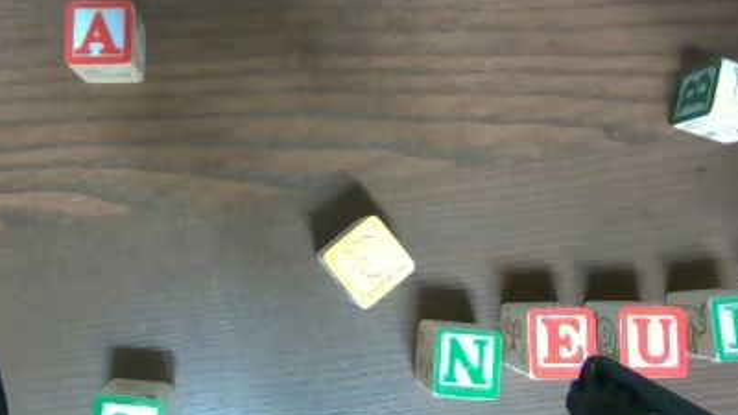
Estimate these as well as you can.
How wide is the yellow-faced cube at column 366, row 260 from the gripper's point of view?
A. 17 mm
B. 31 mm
B
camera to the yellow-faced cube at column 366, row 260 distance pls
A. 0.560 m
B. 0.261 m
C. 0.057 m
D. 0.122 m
B
